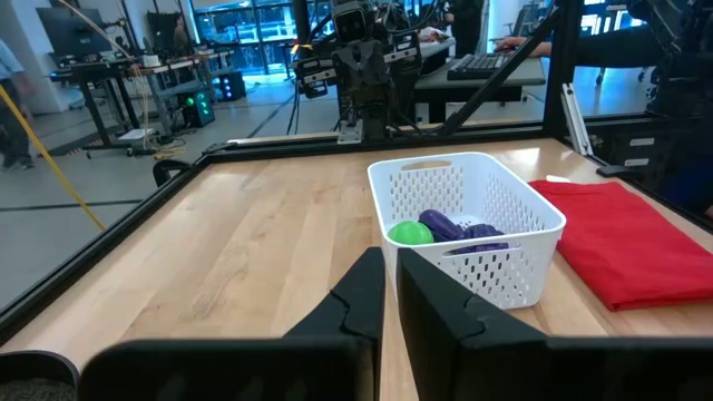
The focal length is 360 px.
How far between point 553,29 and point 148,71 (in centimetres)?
387.3

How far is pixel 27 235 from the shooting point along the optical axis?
7.368ft

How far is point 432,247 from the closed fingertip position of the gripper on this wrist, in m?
0.17

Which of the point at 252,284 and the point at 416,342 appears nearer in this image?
the point at 416,342

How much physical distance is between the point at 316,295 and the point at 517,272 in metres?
0.19

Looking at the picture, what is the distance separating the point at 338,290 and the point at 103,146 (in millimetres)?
4486

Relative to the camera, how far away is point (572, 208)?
42.6 cm

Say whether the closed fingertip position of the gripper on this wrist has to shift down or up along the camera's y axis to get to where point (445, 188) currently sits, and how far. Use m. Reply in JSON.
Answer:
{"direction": "up", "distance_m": 0.038}

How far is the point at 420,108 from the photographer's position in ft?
3.41

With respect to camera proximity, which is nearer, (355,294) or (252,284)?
(355,294)

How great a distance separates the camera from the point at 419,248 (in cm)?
27.2

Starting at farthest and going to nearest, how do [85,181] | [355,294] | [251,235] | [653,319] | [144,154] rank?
[144,154], [85,181], [251,235], [653,319], [355,294]

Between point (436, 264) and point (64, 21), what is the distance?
403.5 centimetres

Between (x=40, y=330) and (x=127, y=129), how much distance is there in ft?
13.55

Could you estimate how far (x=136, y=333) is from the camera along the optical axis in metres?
0.33

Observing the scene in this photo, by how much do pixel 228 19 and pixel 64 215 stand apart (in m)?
2.81

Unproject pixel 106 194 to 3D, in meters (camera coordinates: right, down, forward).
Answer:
(-1.916, -0.072, 2.709)

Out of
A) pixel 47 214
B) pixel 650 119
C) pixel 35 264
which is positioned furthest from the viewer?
pixel 47 214

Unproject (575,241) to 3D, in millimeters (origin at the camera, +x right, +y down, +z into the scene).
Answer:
(223, 38, 370)

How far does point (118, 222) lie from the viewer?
20.11 inches

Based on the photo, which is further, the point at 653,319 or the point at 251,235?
the point at 251,235

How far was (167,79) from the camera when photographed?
12.555 feet

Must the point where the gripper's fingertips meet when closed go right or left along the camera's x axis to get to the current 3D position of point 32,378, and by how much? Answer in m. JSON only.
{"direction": "left", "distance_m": 0.178}

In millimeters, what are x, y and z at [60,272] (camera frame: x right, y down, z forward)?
(-342, 78, 408)

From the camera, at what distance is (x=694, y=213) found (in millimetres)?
417

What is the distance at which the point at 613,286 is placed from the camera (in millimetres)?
312

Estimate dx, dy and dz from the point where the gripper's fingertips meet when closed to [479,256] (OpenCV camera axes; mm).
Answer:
(83, 22, 169)
